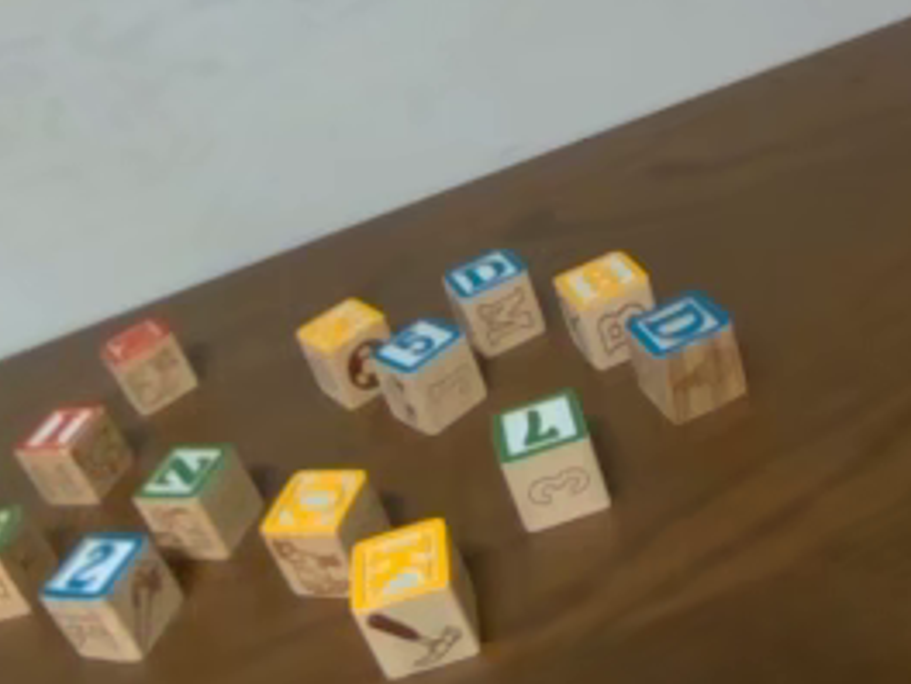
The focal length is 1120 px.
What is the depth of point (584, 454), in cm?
35.8
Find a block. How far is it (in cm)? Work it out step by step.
Location: (412, 599)
Endpoints: (391, 534), (432, 669)
Apparent size = √((432 − 391)² + (669 − 534)²) = 141 px
True size ≈ 4.1 cm
Depth = focal length × true size / apparent size = 1120 × 4.1 / 141 = 32.6 cm
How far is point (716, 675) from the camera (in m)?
0.301
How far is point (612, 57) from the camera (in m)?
0.619
